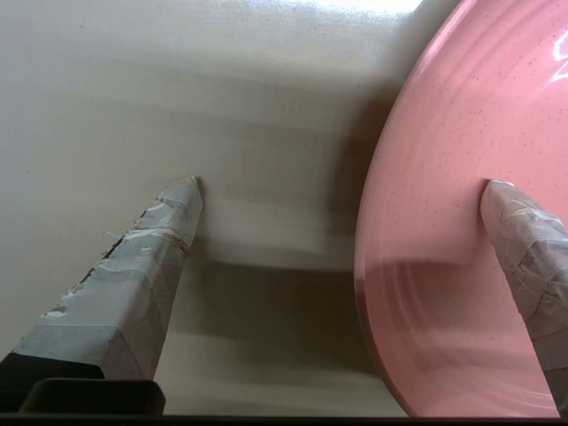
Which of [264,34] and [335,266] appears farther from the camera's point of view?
[335,266]

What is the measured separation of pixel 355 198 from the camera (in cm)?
13.2

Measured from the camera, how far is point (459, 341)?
0.454 ft

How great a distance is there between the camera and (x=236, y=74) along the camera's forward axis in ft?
0.382

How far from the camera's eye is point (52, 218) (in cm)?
12.8

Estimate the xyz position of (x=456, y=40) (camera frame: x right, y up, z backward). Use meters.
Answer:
(0.048, 0.048, -0.103)

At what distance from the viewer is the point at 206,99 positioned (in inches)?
4.68

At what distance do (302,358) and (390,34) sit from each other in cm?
12.4

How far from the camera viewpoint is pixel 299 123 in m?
0.122

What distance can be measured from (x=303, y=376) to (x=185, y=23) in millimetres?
137

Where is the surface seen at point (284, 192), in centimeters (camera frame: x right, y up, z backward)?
(0.0, 0.7, -13.0)

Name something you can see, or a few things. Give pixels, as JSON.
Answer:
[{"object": "pink dish", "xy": [522, 118]}]

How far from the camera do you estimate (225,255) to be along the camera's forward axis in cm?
13.8

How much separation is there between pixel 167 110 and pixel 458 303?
0.393ft

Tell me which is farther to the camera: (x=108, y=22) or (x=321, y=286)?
(x=321, y=286)

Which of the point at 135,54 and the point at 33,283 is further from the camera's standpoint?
the point at 33,283

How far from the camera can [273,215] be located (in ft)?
0.436

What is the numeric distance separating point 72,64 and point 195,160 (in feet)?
0.142
